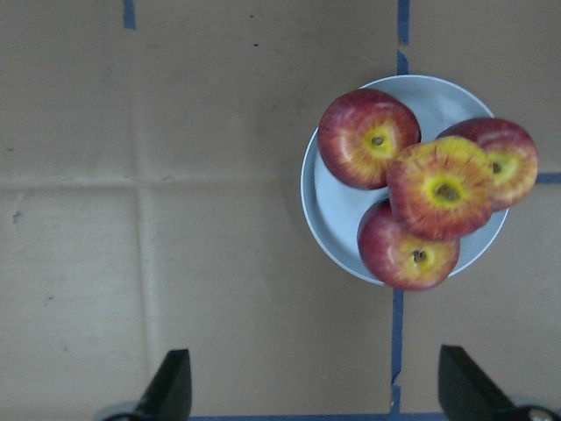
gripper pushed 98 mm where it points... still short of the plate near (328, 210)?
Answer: Yes
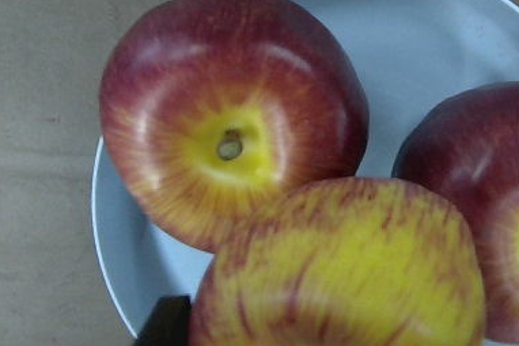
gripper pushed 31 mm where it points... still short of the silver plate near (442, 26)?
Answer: Yes
